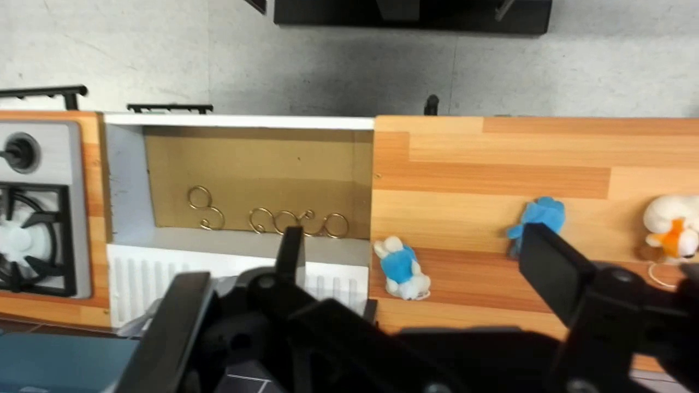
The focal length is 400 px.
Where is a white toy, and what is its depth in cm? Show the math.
Pixel: (408, 283)
Opposite edges: (393, 236), (412, 300)
Size in pixels = sqrt((412 - 393)^2 + (300 - 236)^2) = 67 px
Physical size ≈ 6.6 cm
Depth = focal length * physical size / size in pixels = 400 * 6.6 / 67 = 39.4 cm
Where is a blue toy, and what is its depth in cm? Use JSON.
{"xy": [544, 212], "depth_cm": 38.8}
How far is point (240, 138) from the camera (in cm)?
55.5
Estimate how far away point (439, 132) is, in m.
0.406
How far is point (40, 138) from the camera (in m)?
0.502
